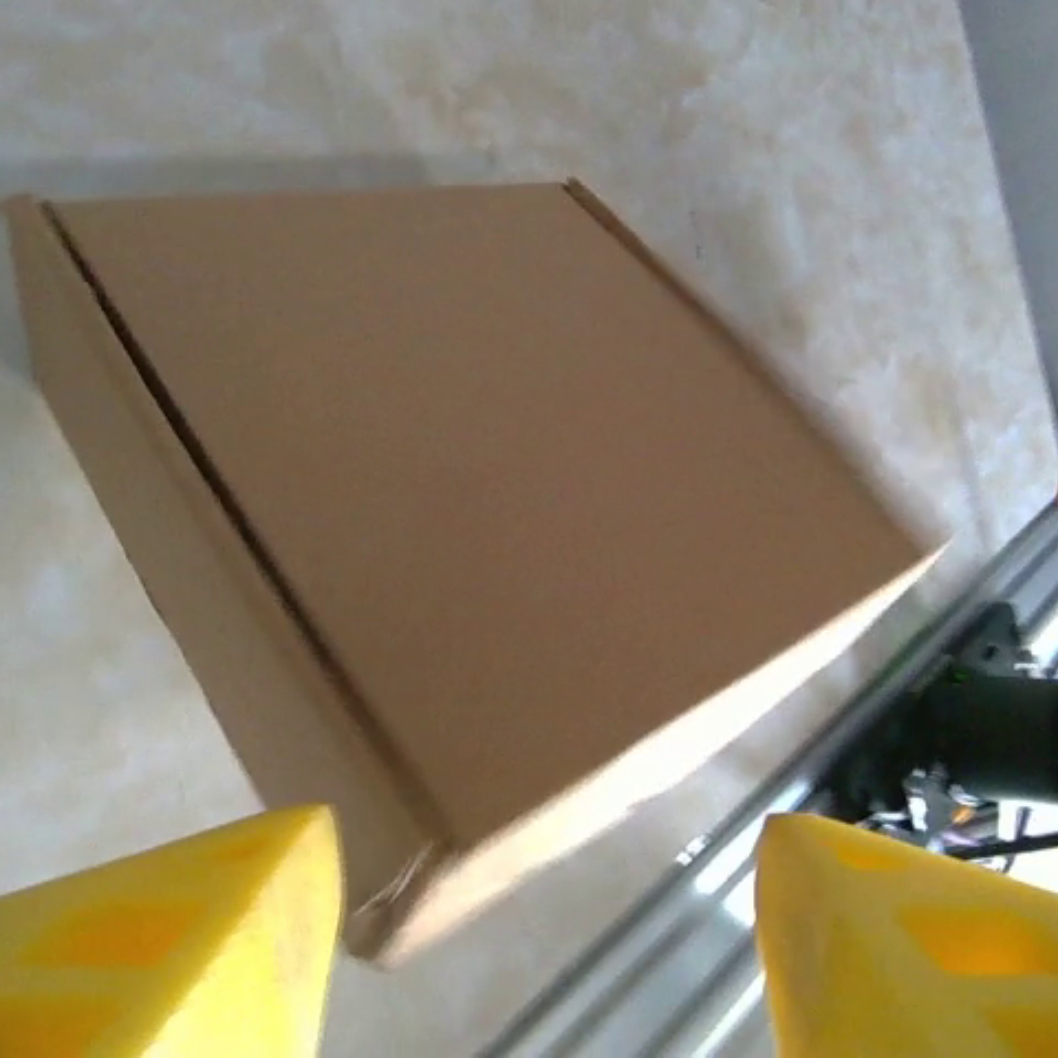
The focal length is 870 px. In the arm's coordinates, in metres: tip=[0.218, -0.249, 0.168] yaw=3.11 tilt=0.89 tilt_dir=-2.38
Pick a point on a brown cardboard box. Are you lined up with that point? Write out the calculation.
Brown cardboard box: at (490, 538)
Spot straight below the gripper: (383, 807)
Error right in the picture: about 0.030 m
Error up in the picture: about 0.042 m
Picture right, in the arm's axes = (cos(yaw), sin(yaw)) = (cos(3.11), sin(3.11)) = (-1.000, 0.032)
Picture up, in the arm's axes = (-sin(yaw), cos(yaw)) = (-0.032, -1.000)
Move = error right * picture right + error up * picture up = 0.030 * (-1.000, 0.032) + 0.042 * (-0.032, -1.000) = (-0.031, -0.041) m
Goal = tip + move = (0.218, -0.249) + (-0.031, -0.041) = (0.187, -0.290) m
Length of the move = sqrt((-0.031)^2 + (-0.041)^2) = 0.051 m
Lined up (within 0.02 m)? 0.051 >= 0.02, so no
